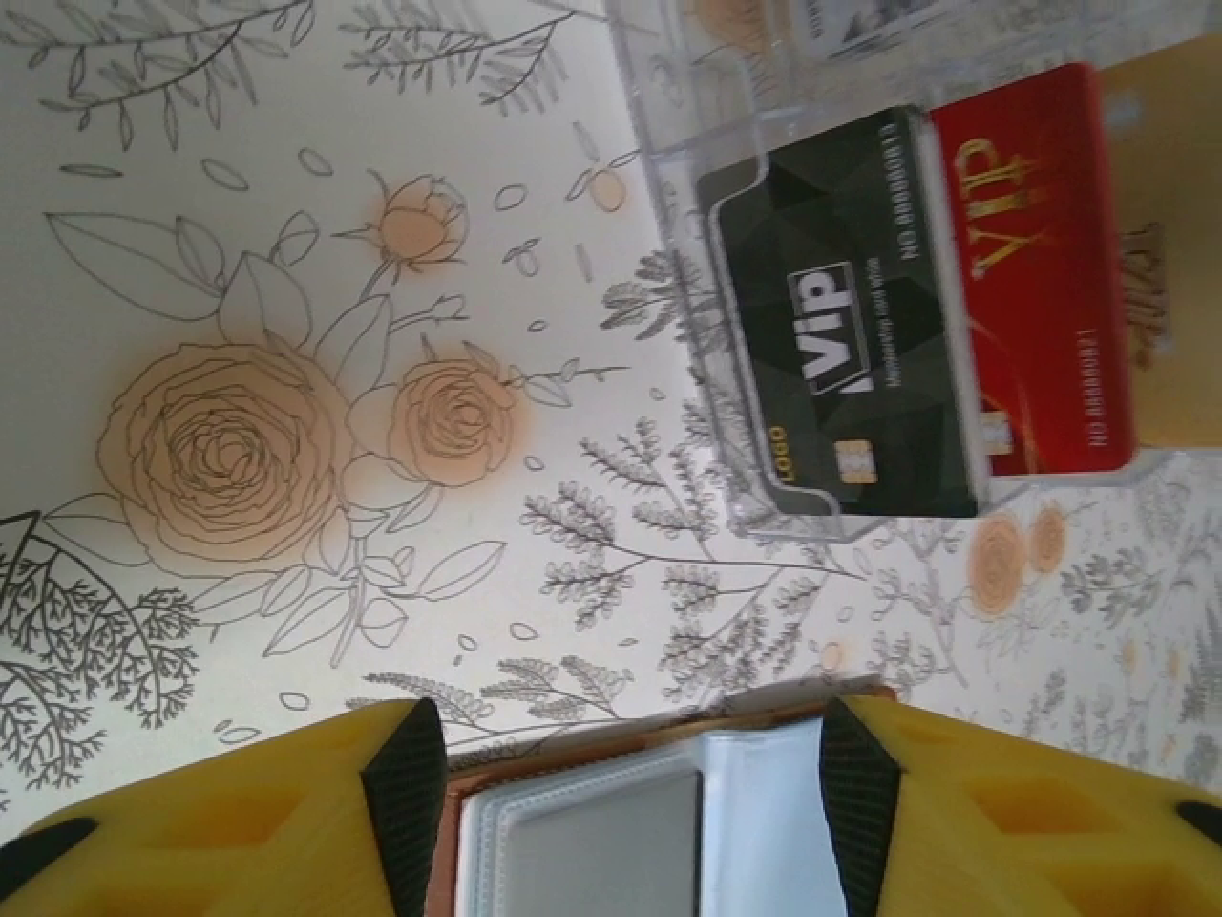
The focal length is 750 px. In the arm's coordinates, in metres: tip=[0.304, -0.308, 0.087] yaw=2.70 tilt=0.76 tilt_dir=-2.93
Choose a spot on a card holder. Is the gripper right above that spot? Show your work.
Card holder: at (631, 831)
Where the gripper would land: (420, 628)
Offset right in the picture ~ 0.044 m
Offset up in the picture ~ -0.052 m
Picture right, in the arm's axes = (cos(yaw), sin(yaw)) = (cos(2.70), sin(2.70)) = (-0.904, 0.427)
Picture up, in the arm's axes = (-sin(yaw), cos(yaw)) = (-0.427, -0.904)
Move = offset right * picture right + offset up * picture up = 0.044 * (-0.904, 0.427) + (-0.052) * (-0.427, -0.904) = (-0.018, 0.066) m
Goal = tip + move = (0.304, -0.308) + (-0.018, 0.066) = (0.286, -0.242) m
Length of the move = sqrt((-0.018)**2 + 0.066**2) = 0.068 m
Lined up (within 0.02 m)? 0.068 >= 0.02, so no
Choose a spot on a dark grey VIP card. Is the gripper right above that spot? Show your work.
Dark grey VIP card: at (841, 325)
Where the gripper would land: (420, 628)
Offset right in the picture ~ 0.087 m
Offset up in the picture ~ 0.062 m
Picture right, in the arm's axes = (cos(yaw), sin(yaw)) = (cos(2.70), sin(2.70)) = (-0.904, 0.427)
Picture up, in the arm's axes = (-sin(yaw), cos(yaw)) = (-0.427, -0.904)
Move = offset right * picture right + offset up * picture up = 0.087 * (-0.904, 0.427) + 0.062 * (-0.427, -0.904) = (-0.105, -0.019) m
Goal = tip + move = (0.304, -0.308) + (-0.105, -0.019) = (0.199, -0.327) m
Length of the move = sqrt((-0.105)**2 + (-0.019)**2) = 0.107 m
Lined up (within 0.02 m)? 0.107 >= 0.02, so no
